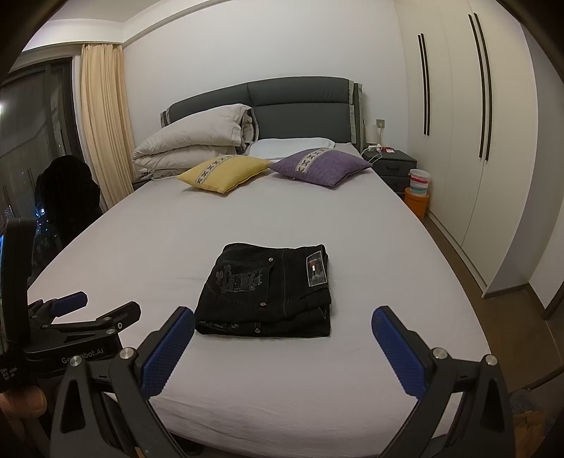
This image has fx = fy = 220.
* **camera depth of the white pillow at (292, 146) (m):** 1.54
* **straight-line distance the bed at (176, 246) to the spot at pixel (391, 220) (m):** 0.71
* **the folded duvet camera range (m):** 1.33
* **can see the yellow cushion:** YES
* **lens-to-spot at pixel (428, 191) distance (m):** 1.62
